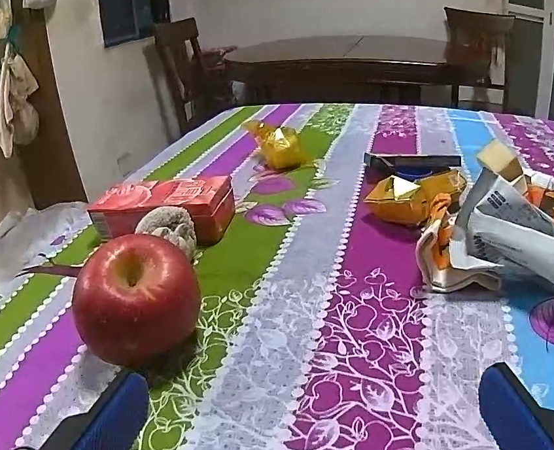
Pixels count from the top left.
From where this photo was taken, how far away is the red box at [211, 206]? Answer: 32.7 cm.
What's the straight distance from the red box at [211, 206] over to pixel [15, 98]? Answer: 145.3 cm.
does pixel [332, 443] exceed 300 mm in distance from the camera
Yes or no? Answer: No.
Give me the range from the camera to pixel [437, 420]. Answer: 17.2 cm.
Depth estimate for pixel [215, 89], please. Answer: 224.9 cm.
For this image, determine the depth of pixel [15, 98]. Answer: 127.7 cm.
